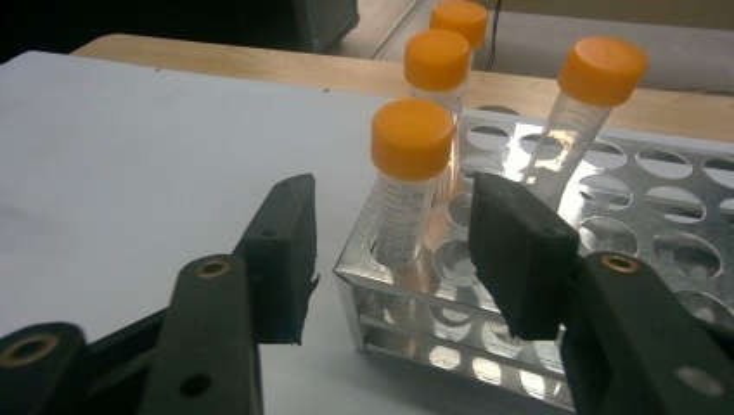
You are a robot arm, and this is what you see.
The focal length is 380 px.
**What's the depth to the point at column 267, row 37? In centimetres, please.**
Approx. 139.1 centimetres.

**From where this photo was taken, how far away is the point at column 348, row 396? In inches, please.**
Approx. 6.7 inches.

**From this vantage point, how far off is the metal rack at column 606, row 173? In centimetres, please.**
Approx. 14.9 centimetres.

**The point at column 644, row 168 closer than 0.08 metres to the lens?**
Nope.

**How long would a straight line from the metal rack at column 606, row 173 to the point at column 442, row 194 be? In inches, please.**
Approx. 2.6 inches.

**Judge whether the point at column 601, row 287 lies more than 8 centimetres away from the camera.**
Nope.

